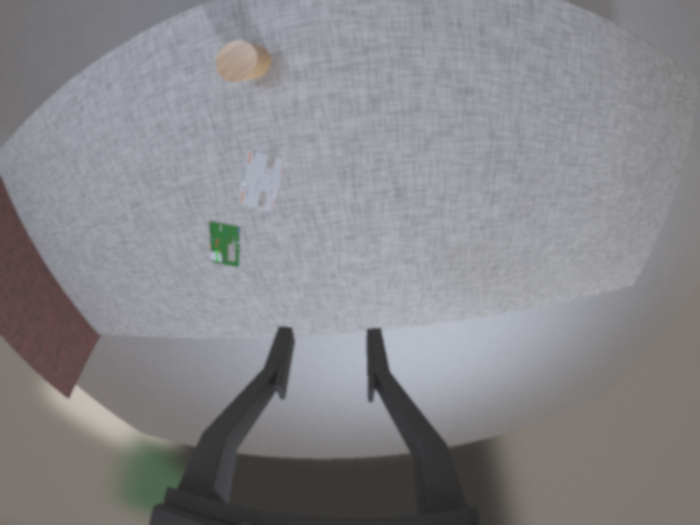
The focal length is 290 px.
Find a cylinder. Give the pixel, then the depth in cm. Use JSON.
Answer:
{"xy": [242, 60], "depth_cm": 22.5}

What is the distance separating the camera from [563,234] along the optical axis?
43.9cm

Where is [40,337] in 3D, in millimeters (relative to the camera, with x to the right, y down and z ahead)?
(-800, 192, 401)

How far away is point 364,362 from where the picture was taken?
5.974 ft

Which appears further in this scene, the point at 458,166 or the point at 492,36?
the point at 458,166

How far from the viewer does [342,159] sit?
0.36m

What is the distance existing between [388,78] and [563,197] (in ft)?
1.17

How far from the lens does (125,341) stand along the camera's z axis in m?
1.74

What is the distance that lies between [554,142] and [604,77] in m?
0.16

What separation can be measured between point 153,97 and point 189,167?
0.12m

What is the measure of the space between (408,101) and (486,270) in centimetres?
33.1

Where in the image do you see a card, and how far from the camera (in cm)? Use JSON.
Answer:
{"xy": [260, 179], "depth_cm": 37.4}

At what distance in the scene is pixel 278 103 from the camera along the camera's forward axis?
310mm

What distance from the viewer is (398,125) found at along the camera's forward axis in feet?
1.09

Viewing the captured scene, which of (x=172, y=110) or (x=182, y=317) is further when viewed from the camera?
(x=182, y=317)

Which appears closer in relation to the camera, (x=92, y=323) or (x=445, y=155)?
(x=445, y=155)

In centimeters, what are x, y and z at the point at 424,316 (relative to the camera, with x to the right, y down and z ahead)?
(15.2, 11.1, 56.3)

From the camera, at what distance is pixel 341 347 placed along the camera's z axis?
5.582 ft

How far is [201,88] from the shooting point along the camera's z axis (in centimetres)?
28.5
